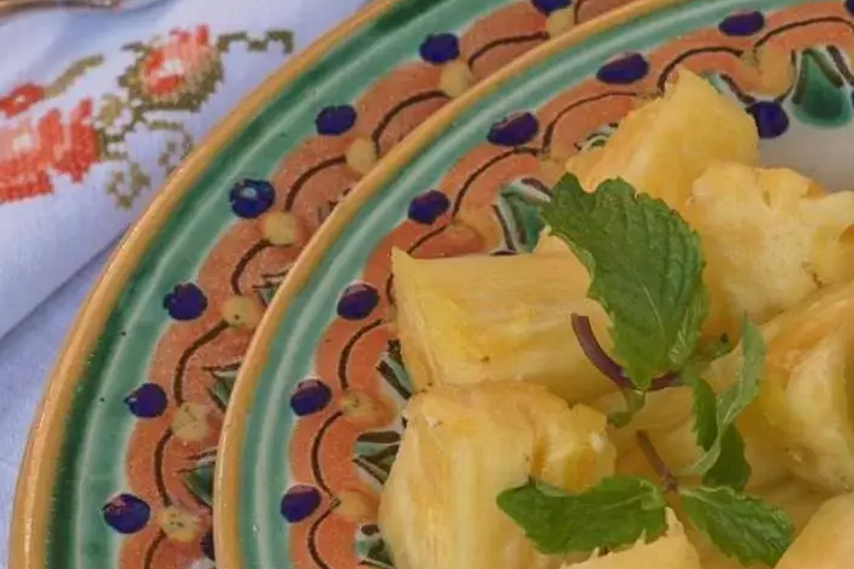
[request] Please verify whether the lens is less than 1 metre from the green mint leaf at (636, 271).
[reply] Yep
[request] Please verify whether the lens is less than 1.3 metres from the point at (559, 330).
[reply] Yep
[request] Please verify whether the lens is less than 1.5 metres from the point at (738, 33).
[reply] Yep
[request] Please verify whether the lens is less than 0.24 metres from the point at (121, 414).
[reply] Nope
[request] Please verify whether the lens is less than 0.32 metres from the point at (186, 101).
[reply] Nope
